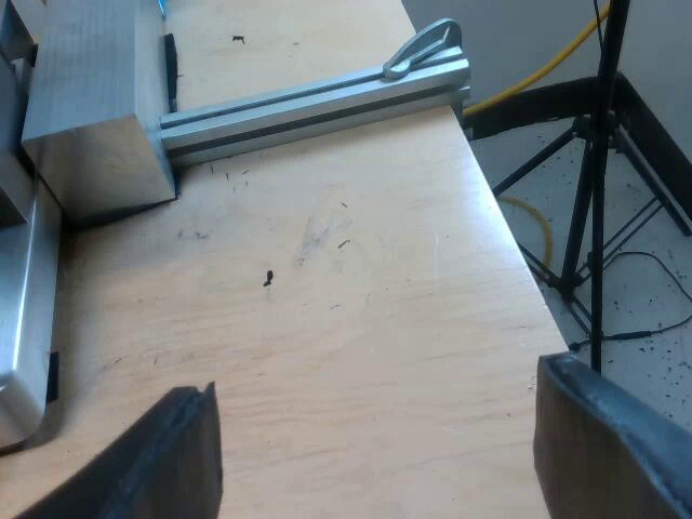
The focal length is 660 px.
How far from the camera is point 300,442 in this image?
360 mm

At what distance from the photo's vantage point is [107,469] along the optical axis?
0.270 ft

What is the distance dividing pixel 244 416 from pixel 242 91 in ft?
1.017

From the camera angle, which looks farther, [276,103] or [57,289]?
[276,103]

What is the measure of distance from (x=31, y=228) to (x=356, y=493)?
0.261m

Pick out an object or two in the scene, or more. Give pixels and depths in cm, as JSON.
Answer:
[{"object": "grey metal block", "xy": [87, 97], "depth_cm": 45.0}, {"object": "slotted aluminium rail", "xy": [314, 108], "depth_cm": 50.2}, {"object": "black tripod stand", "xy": [589, 184], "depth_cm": 102.2}]

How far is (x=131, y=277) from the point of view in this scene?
454 mm

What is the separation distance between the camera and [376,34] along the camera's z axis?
60.0 centimetres

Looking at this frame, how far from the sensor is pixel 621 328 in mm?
1256

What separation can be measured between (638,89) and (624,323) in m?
0.593

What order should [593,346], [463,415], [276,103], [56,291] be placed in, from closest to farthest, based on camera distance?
[463,415]
[56,291]
[276,103]
[593,346]

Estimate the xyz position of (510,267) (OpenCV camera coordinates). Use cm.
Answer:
(9.8, -0.2, 41.7)

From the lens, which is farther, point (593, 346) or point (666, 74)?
point (666, 74)

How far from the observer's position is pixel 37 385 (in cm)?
37.0

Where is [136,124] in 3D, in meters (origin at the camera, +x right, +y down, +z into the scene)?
(-0.145, -0.097, 0.439)

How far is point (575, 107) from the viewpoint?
1.627m

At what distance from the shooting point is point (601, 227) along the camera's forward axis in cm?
104.5

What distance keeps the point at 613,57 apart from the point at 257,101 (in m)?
0.562
